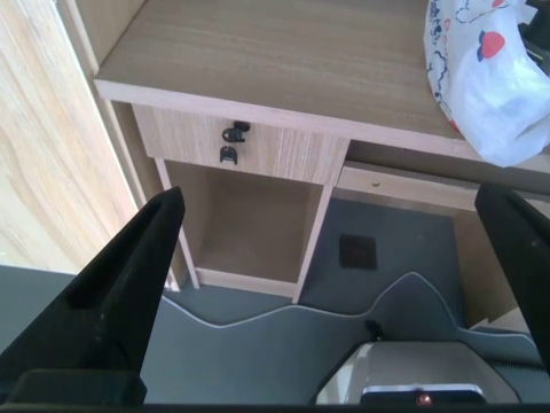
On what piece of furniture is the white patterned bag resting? A wood-toned desk.
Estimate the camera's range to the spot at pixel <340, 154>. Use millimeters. 515 millimetres
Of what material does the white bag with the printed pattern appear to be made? The bag appears to be made of thin plastic.
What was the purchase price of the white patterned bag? The photo does not show its price.
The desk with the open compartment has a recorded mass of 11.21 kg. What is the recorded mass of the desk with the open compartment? The recorded mass of the desk is 11.21 kg.
